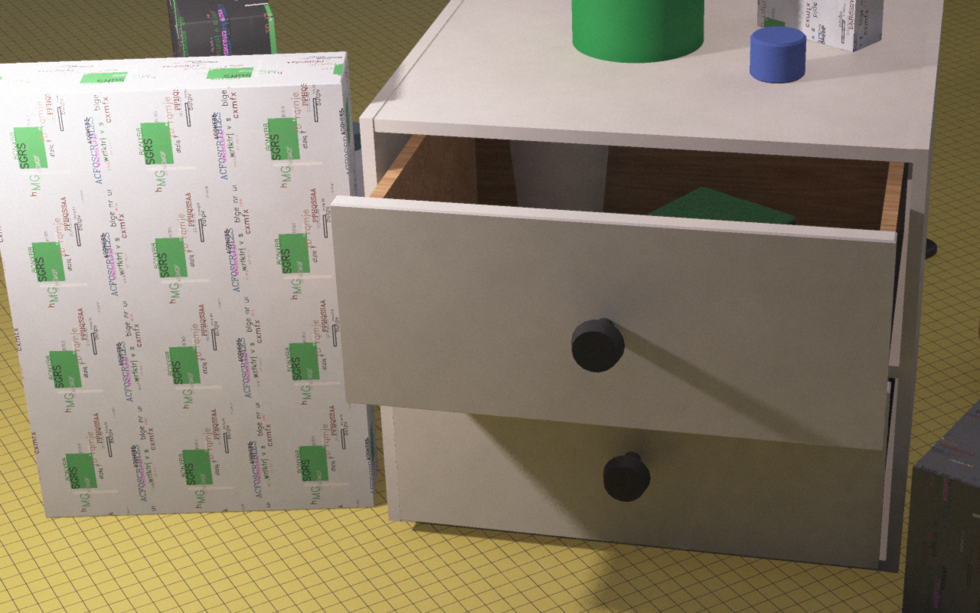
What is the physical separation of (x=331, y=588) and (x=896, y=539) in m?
0.334

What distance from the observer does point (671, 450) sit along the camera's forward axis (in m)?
1.131

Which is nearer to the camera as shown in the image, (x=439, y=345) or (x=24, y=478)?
(x=439, y=345)

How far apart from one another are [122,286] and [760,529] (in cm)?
40.4

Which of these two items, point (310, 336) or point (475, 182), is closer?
point (310, 336)

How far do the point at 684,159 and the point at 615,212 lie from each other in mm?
60

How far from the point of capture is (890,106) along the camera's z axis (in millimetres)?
1080

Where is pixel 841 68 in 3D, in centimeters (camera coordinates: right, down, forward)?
(20.5, -13.9, 113.4)

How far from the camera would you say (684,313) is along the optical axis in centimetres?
99.5

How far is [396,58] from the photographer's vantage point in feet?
6.429

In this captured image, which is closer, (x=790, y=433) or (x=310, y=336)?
(x=790, y=433)

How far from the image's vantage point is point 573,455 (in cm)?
114.9

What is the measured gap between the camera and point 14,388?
1.384 meters

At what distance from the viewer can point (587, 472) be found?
1.152 m

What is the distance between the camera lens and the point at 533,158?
1191mm

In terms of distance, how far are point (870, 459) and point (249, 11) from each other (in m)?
0.450

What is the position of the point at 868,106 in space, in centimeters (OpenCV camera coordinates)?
(21.1, -11.1, 108.1)
